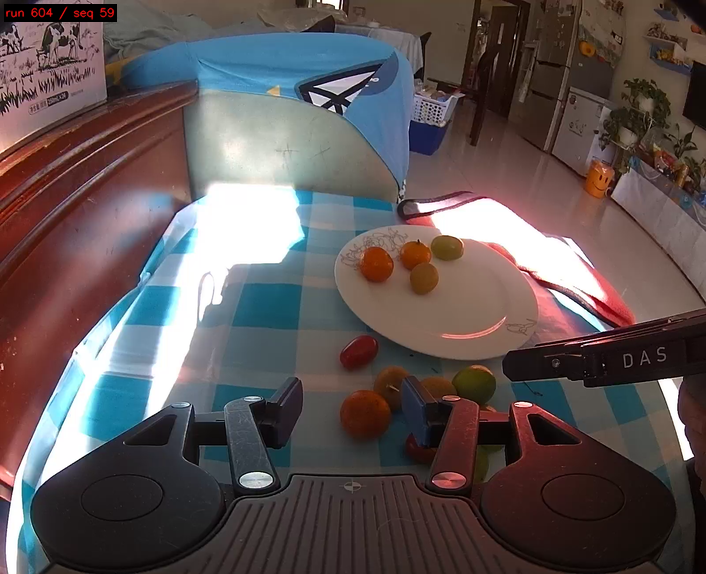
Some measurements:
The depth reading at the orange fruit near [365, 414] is 7.4 inches.
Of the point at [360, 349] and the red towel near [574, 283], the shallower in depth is the point at [360, 349].
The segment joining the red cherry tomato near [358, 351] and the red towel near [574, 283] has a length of 11.0 inches.
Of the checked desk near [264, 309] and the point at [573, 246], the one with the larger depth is the point at [573, 246].
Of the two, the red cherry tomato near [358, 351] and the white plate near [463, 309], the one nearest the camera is the red cherry tomato.
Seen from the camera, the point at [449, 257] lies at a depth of 13.5 inches.
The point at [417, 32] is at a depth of 125.5 inches.
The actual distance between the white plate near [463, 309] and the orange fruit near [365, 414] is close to 6.0 inches.
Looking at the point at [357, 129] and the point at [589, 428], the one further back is the point at [357, 129].
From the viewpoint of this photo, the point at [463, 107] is 110.9 inches away.
